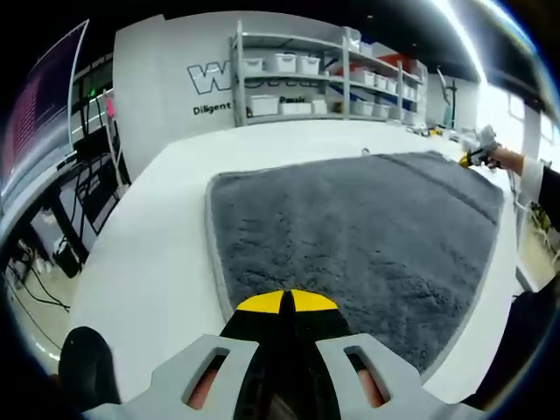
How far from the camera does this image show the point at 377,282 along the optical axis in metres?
0.12

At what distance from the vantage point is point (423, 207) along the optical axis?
0.20m

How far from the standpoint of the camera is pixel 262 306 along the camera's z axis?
86mm

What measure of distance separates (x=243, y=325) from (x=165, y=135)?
271.2 cm

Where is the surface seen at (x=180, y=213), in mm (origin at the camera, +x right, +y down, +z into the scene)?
(-137, 4, 222)

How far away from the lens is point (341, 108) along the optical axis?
2.71 metres

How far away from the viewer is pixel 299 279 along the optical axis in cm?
13.3

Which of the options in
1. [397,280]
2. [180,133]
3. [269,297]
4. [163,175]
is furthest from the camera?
[180,133]

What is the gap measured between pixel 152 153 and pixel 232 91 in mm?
1405

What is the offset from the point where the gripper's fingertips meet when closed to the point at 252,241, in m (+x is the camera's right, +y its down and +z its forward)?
(-0.026, -0.021, 0.046)

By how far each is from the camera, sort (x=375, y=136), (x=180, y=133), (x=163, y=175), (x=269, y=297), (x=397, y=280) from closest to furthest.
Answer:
(x=269, y=297) → (x=397, y=280) → (x=163, y=175) → (x=375, y=136) → (x=180, y=133)

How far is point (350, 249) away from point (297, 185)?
0.449 feet

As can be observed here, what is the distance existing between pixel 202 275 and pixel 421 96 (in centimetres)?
550.6

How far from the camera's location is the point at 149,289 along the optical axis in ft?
0.39

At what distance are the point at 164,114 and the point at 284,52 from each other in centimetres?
195.2

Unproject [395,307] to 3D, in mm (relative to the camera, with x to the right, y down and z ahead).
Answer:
(80, 70, 101)

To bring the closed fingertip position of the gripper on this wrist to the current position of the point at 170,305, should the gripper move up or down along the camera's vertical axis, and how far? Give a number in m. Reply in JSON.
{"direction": "down", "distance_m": 0.023}

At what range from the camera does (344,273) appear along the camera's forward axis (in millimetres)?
134

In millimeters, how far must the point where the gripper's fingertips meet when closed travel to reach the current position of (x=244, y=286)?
28

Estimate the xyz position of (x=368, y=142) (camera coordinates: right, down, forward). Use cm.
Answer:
(28.5, -22.6, 54.5)

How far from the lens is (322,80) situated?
246.2 centimetres

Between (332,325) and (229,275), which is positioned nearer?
(332,325)

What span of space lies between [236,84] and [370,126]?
6.469ft

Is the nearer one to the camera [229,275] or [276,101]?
[229,275]

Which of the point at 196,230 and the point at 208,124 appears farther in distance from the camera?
the point at 208,124

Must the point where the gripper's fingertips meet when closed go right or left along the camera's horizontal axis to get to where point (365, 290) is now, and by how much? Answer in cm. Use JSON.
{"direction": "right", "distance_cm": 6.3}

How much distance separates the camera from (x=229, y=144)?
1.826 feet
